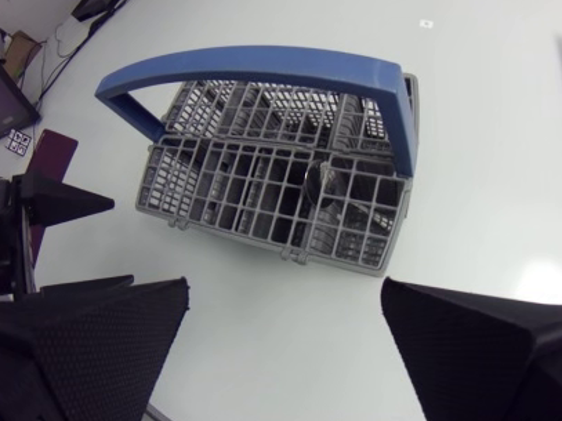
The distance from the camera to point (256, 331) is 31.9 cm.
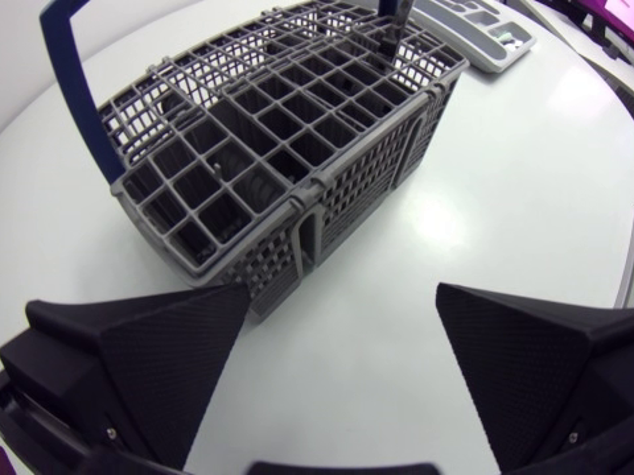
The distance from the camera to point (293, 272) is 18.5 cm.
